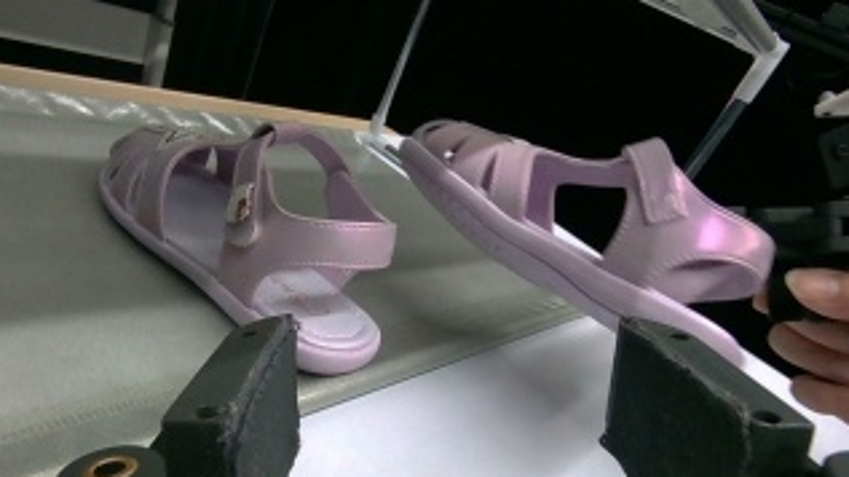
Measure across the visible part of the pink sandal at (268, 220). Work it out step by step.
Real span ≈ 8.4 cm
Edge pixels: (207, 294), (331, 146)
Span in pixels = √((331 - 207)² + (294 - 146)²) = 193 px
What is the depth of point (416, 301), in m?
0.322
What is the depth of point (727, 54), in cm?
102.5
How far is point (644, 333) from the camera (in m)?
0.097
